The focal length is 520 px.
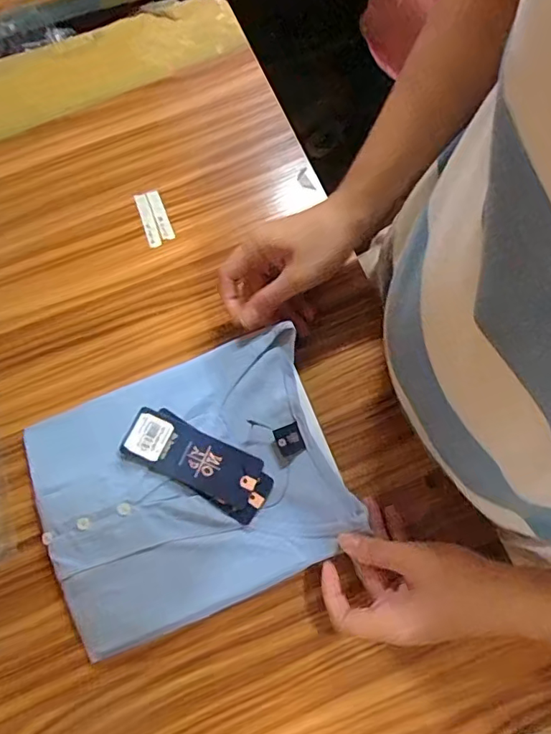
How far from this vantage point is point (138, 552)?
43.4 centimetres

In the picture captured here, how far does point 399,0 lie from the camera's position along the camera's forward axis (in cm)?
59.4

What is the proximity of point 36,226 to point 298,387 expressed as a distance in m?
0.33

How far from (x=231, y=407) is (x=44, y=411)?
0.592ft

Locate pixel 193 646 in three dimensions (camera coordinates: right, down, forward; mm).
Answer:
(-69, 235, 439)

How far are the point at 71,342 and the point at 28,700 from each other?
30.9 centimetres

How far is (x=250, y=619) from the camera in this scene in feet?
1.46

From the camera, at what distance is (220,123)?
1.915 feet

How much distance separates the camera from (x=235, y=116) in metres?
0.59

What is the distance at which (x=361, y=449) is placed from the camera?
0.48 m

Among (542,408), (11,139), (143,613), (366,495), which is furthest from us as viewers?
(11,139)

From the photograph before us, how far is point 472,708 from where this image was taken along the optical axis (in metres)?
0.42

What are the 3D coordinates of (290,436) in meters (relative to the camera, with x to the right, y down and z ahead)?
(0.013, 0.060, 0.451)

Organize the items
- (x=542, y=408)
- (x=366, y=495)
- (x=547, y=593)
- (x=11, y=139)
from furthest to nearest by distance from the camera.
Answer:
1. (x=11, y=139)
2. (x=366, y=495)
3. (x=547, y=593)
4. (x=542, y=408)

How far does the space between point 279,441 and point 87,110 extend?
16.95 inches

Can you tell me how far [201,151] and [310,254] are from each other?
8.59 inches

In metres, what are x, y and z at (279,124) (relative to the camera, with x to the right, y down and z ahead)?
(0.004, -0.271, 0.584)

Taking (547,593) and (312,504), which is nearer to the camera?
(547,593)

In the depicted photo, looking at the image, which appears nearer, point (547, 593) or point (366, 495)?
point (547, 593)

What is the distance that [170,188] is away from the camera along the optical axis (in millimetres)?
559

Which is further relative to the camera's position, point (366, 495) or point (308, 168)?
point (308, 168)

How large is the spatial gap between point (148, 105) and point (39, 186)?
5.97 inches

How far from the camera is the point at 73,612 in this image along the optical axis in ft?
1.42
